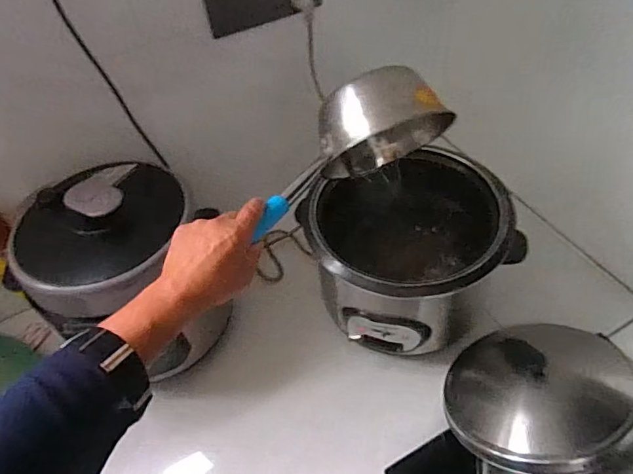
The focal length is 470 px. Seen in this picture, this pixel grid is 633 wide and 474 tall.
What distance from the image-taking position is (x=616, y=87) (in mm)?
759

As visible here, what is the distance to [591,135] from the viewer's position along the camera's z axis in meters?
0.812

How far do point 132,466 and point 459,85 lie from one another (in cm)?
90.9

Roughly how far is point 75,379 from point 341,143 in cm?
35.6

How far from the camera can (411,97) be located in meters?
0.524

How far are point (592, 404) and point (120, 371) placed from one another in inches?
23.09

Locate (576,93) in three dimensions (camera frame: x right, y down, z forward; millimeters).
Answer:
(450, -248, 821)

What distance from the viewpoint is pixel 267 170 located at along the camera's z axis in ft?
2.927

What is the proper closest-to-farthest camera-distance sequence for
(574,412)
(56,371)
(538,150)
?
(56,371)
(574,412)
(538,150)

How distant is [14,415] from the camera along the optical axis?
344 mm

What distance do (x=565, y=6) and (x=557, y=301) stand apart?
1.713 ft

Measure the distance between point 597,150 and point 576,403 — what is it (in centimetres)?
42.6

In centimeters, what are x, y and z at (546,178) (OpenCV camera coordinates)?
(43.6, -11.1, 89.8)

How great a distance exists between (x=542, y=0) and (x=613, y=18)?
12.9 cm

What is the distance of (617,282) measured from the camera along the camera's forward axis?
0.843 m

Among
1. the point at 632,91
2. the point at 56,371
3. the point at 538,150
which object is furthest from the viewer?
the point at 538,150

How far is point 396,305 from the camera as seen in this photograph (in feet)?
2.451

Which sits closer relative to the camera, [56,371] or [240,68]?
[56,371]

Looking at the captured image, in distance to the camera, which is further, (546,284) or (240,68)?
(546,284)

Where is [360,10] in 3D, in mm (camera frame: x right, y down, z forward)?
(87, -454, 950)

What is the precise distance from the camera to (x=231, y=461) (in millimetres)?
734

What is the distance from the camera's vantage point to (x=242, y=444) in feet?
2.446

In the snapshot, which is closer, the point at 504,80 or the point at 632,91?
the point at 632,91
